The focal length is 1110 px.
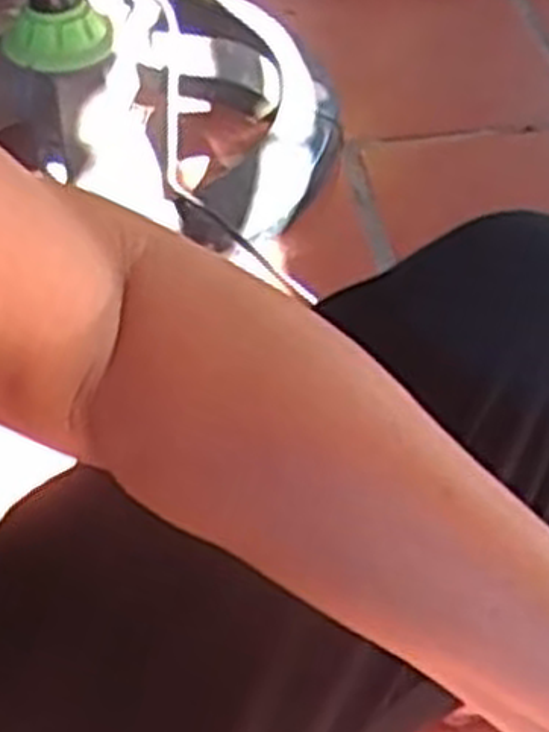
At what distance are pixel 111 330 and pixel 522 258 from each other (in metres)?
0.134

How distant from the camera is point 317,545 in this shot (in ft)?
0.924

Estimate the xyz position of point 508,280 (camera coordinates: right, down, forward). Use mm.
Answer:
(75, -27, 350)

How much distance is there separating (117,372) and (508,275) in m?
0.129

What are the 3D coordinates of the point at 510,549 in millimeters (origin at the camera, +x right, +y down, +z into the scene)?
(56, 44, 262)

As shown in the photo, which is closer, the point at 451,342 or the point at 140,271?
the point at 140,271

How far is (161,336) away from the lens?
29.9cm

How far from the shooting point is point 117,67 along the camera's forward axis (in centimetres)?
100.8

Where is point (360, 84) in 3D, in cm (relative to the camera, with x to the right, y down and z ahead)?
(9.0, -29.4, 116.1)

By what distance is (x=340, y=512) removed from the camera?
0.900 feet

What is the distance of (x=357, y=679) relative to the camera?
0.332 metres

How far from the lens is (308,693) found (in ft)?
1.100

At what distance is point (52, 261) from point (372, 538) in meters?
0.105

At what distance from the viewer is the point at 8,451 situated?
0.907 metres

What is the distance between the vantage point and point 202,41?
102.0cm

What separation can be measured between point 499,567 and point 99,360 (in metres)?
0.121

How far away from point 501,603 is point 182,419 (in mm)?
95

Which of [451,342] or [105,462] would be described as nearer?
[105,462]

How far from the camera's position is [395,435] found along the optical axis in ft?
0.911

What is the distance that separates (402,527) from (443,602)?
0.020 metres
